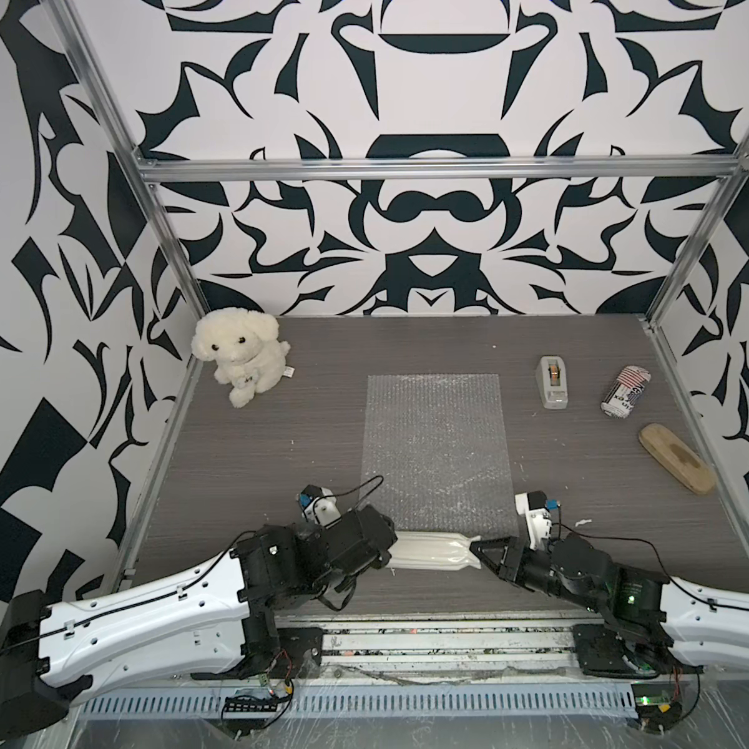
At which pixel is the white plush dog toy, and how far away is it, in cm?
(252, 358), 99.7 cm
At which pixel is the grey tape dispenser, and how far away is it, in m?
(553, 372), 1.057 m
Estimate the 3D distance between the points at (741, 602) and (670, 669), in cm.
27.8
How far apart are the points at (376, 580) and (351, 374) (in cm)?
45.9
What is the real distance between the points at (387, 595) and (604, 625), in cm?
35.8
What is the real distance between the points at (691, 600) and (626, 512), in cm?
34.3
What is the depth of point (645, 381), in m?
1.07
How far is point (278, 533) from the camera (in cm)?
54.8
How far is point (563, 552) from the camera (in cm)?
62.3
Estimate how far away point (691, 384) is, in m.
1.15
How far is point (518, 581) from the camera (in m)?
0.69
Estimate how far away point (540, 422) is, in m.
1.04
